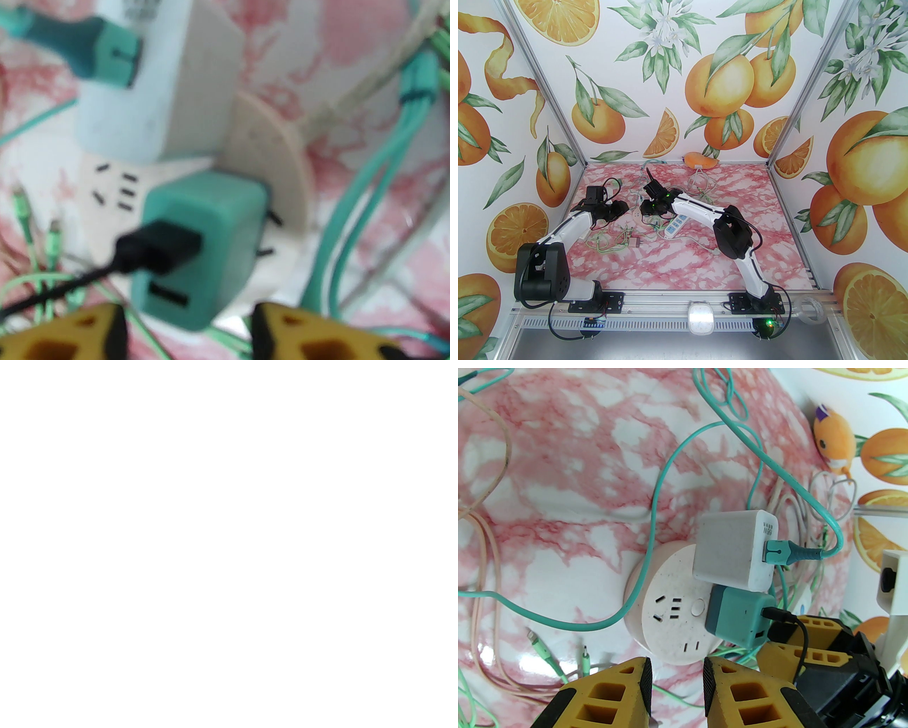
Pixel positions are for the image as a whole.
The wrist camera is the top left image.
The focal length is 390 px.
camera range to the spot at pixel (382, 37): 14.0 cm
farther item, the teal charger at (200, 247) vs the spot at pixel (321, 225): the spot at pixel (321, 225)
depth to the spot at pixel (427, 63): 11.6 cm
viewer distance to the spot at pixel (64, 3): 18.8 cm
